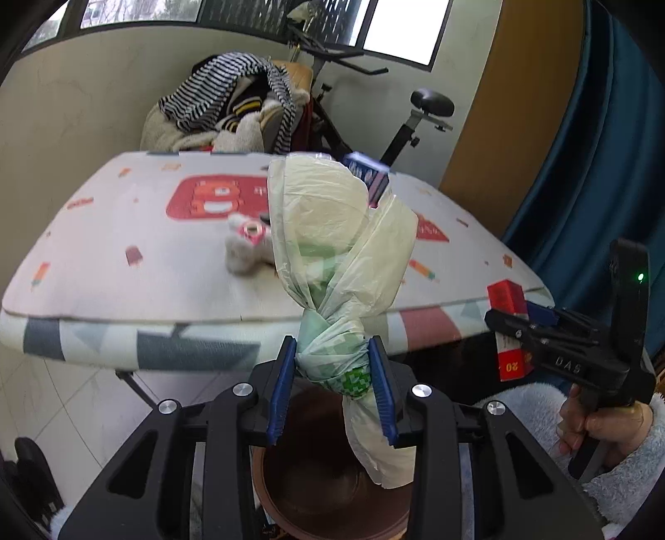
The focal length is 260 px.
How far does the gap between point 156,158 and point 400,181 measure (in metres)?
0.663

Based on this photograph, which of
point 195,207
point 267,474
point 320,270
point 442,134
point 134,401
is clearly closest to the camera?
point 320,270

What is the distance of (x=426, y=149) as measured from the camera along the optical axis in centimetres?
120.1

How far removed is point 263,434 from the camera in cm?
6.1

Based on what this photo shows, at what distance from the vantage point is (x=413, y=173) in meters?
1.304

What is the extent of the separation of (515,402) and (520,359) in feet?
0.559

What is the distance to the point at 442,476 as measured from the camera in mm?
41

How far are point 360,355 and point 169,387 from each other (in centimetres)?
70.8

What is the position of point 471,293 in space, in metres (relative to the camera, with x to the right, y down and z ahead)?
(0.211, 0.025, 0.344)

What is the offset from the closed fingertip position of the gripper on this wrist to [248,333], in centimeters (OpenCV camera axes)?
(-7.4, 1.7, 8.9)

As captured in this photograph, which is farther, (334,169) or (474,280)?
(474,280)

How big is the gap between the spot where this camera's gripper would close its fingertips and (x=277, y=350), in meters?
0.105

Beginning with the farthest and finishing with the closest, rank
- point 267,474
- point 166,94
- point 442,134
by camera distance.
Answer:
point 442,134
point 166,94
point 267,474

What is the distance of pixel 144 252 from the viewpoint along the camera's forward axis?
0.823 ft

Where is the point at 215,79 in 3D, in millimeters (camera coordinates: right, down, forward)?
(-426, -728, 667)

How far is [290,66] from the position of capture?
2.776 feet

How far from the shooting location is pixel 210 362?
19.4 cm

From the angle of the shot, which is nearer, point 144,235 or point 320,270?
point 320,270

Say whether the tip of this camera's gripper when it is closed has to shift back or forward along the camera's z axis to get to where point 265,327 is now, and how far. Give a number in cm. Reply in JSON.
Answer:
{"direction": "forward", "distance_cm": 9.8}

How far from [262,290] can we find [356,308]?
165 mm

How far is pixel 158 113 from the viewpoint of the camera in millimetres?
666

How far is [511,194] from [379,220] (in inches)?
32.04

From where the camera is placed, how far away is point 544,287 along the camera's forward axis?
1.426 ft

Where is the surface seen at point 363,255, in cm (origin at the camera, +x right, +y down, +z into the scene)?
(1.5, -1.0, 12.0)

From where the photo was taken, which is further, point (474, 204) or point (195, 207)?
point (474, 204)

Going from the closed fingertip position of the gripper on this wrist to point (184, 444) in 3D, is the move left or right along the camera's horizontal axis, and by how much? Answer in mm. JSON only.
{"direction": "left", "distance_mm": 44}

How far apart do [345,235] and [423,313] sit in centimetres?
21.1
